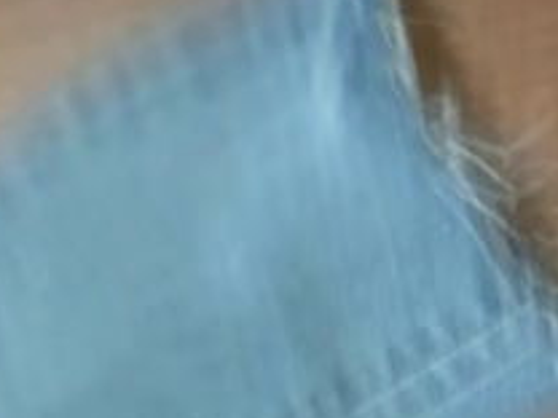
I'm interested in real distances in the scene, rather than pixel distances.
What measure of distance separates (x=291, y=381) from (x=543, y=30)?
0.106m

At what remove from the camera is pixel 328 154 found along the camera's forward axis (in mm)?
222

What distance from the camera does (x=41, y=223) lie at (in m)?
0.270

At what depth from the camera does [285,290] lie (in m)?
0.231

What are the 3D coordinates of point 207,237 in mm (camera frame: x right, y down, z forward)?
(-20, 8, 241)

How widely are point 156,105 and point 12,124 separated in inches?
2.24

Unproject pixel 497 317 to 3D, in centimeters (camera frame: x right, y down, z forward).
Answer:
(5.0, 2.6, 20.5)

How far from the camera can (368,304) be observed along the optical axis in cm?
22.0

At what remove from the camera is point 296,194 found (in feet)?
0.745

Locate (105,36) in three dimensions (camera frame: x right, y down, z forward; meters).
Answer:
(-0.050, -0.049, 0.252)

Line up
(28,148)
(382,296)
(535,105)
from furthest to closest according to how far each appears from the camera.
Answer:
(28,148) → (382,296) → (535,105)

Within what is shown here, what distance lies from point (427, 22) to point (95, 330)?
0.133 m

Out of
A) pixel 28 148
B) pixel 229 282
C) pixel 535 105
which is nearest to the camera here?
pixel 535 105

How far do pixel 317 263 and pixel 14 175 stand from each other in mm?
109

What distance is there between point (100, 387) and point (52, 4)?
0.383 ft

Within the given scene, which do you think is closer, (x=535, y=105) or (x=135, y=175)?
(x=535, y=105)

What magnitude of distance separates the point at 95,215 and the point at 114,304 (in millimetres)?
27

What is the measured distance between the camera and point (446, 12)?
0.675ft

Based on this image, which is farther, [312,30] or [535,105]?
[312,30]

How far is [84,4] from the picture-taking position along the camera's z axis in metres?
0.254

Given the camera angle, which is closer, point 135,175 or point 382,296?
point 382,296

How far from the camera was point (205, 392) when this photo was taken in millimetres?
246

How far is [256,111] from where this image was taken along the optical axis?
0.231 m
